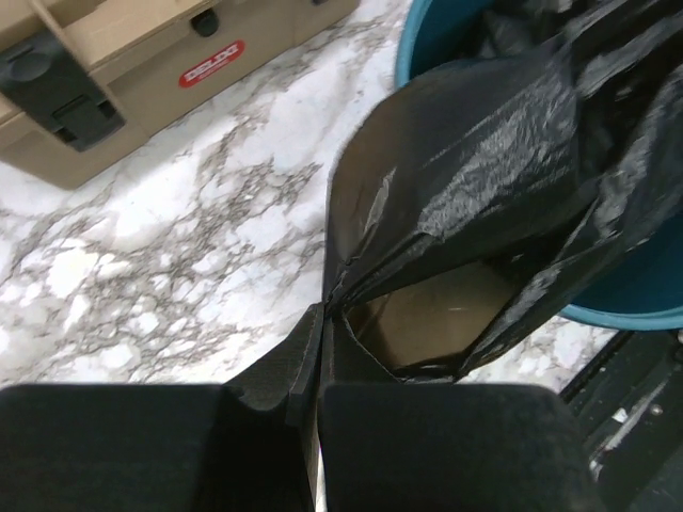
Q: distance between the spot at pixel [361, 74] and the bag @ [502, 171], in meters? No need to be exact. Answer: 0.44 m
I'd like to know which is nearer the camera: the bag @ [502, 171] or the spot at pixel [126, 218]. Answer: The bag @ [502, 171]
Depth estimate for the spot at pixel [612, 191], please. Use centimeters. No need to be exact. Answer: 13 cm
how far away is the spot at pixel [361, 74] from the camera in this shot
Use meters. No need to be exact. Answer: 0.51 m
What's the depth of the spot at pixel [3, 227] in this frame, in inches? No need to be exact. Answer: 17 in
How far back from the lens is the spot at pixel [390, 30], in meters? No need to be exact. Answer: 0.52 m
